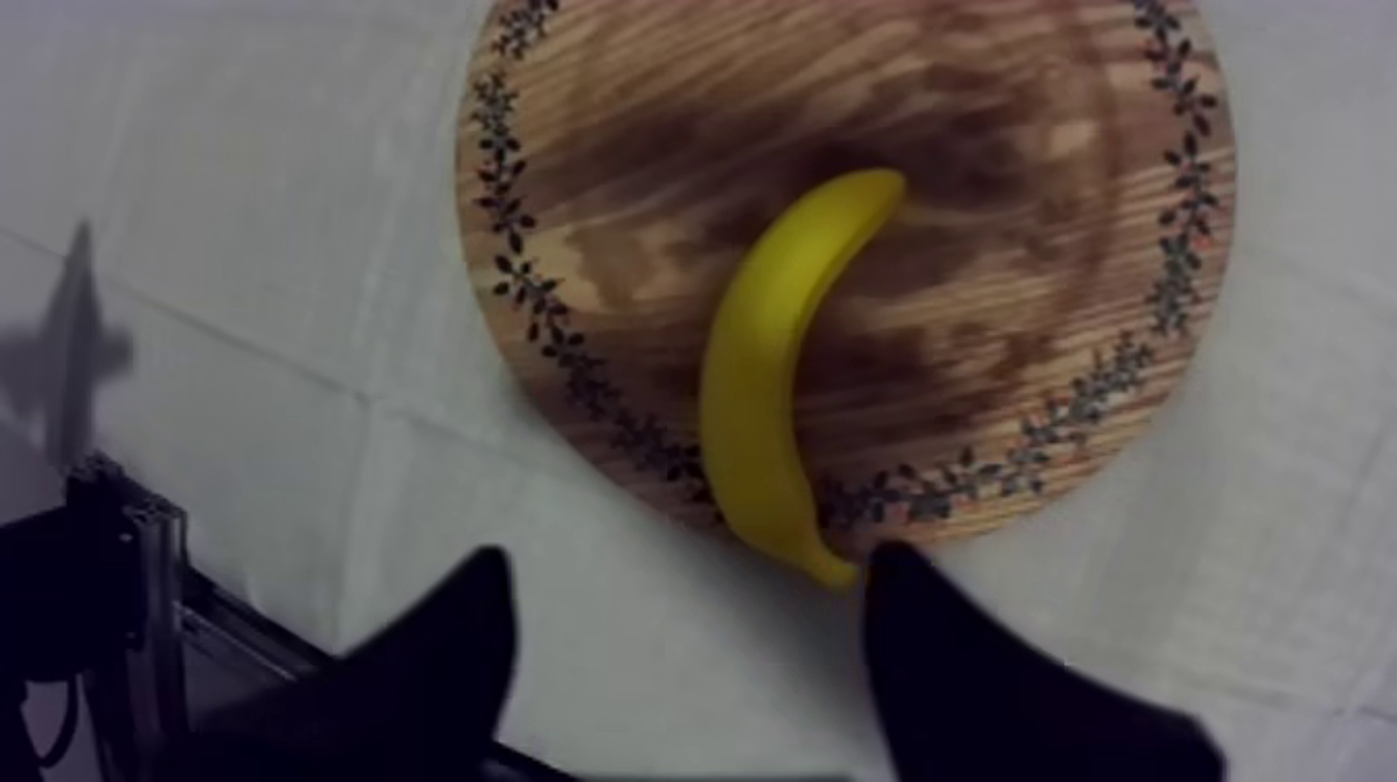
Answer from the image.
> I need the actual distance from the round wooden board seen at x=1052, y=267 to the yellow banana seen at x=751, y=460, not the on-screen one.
about 13.0 centimetres
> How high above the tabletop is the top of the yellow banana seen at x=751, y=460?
about 4.1 centimetres
